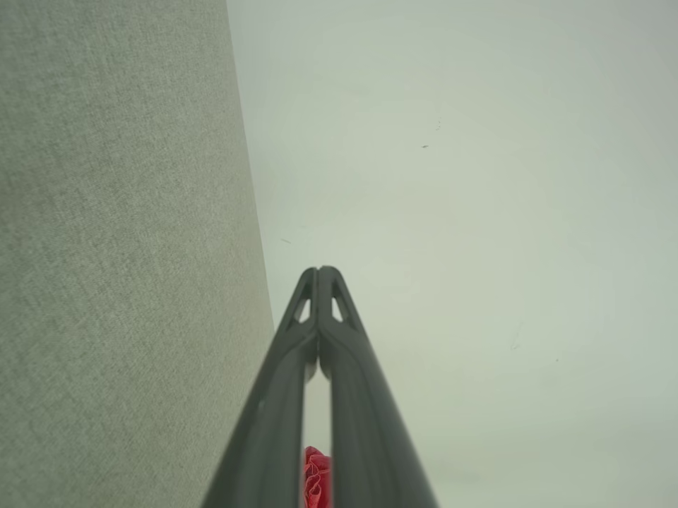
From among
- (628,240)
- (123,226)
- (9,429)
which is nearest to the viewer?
(9,429)

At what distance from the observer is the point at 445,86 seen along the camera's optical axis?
17.94 inches

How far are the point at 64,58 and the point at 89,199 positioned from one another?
2.55 inches

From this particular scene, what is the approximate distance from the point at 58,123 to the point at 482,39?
46.6 cm

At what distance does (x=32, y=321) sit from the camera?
0.428 feet

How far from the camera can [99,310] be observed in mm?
165

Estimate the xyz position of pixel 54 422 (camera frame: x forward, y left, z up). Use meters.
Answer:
(0.138, 0.128, -0.076)

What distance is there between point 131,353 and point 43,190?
0.098 meters

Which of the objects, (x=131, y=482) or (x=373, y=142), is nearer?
(x=131, y=482)

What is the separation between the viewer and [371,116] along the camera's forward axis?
471 millimetres

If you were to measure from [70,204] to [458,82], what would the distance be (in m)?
0.454

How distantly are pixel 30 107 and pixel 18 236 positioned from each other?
0.054m

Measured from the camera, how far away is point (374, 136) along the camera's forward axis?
48.3 cm

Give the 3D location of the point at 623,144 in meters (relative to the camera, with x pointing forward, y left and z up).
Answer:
(0.474, -0.378, 0.146)

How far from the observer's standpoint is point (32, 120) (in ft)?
0.434

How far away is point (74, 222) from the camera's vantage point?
6.03 inches

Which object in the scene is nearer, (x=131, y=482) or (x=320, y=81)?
(x=131, y=482)

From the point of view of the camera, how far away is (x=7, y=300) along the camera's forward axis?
0.394 feet

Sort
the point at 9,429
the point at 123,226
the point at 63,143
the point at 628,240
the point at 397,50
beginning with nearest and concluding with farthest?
the point at 9,429 < the point at 63,143 < the point at 123,226 < the point at 397,50 < the point at 628,240

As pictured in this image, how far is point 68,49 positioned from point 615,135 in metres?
0.589

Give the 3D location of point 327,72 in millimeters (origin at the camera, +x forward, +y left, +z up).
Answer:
(452, 15, 236)

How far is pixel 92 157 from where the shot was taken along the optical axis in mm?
163

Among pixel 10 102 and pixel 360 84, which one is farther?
pixel 360 84
